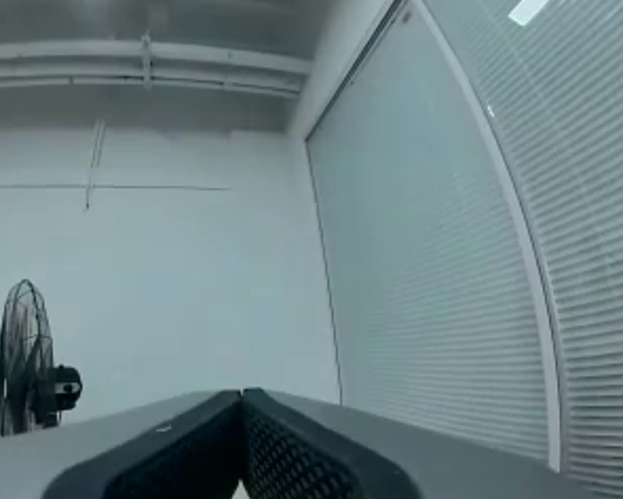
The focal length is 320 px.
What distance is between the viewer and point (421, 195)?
1137mm

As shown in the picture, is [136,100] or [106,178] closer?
[106,178]

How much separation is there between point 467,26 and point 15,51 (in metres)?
2.256

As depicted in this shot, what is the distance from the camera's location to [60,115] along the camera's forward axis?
174.6cm

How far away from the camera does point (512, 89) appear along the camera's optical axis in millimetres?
774

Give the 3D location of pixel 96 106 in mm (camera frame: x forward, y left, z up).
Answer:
(1868, 1556, 1061)

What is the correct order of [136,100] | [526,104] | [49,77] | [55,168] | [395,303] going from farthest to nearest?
1. [136,100]
2. [55,168]
3. [49,77]
4. [395,303]
5. [526,104]

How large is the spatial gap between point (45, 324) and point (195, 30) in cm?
247.0

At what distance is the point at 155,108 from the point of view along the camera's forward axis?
6.680 ft

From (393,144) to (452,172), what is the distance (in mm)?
338

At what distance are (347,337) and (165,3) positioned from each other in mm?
2659

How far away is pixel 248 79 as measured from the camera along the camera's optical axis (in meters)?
1.873

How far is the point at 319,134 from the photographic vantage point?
187.2 centimetres

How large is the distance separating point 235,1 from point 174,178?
4.494ft

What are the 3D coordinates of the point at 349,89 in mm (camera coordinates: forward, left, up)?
(1541, -216, 810)

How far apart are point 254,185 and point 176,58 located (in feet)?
3.083

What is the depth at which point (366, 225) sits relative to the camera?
1457mm

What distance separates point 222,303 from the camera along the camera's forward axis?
1723mm

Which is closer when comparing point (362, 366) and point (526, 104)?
point (526, 104)

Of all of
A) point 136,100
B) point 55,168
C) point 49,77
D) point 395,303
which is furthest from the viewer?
point 136,100

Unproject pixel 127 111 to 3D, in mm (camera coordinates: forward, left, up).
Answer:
(1953, 1319, 1024)

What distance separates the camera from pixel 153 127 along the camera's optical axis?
197.6cm

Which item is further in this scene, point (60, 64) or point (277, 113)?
point (277, 113)
